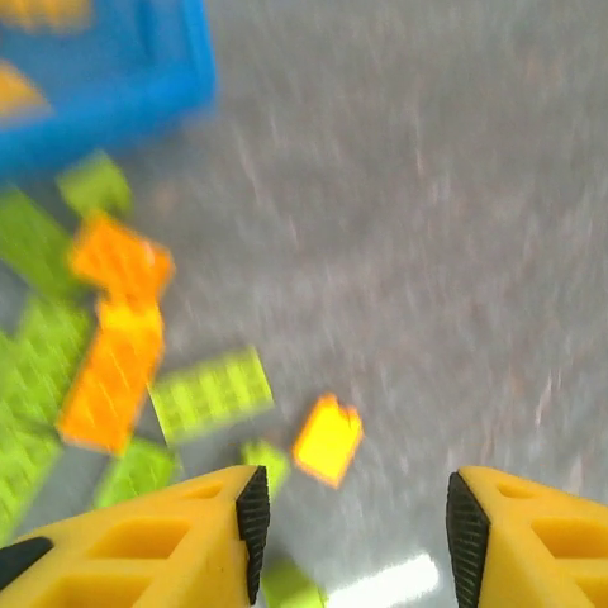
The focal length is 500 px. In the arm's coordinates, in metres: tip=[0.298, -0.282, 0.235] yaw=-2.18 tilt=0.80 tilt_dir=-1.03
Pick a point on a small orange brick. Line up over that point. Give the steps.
Small orange brick: at (328, 440)
Going straight down, the gripper lands at: (217, 454)
Offset right in the picture ~ 0.064 m
Offset up in the picture ~ 0.008 m
Picture right, in the arm's axes = (cos(yaw), sin(yaw)) = (cos(-2.18), sin(-2.18)) = (-0.572, -0.820)
Picture up, in the arm's axes = (-sin(yaw), cos(yaw)) = (0.820, -0.572)
Move = offset right * picture right + offset up * picture up = 0.064 * (-0.572, -0.820) + 0.008 * (0.820, -0.572) = (-0.030, -0.057) m
Target = tip + move = (0.298, -0.282) + (-0.030, -0.057) = (0.268, -0.339) m
Length of the move = sqrt((-0.030)**2 + (-0.057)**2) = 0.064 m
Lined up to begin with (within 0.02 m)? 0.064 >= 0.02, so no
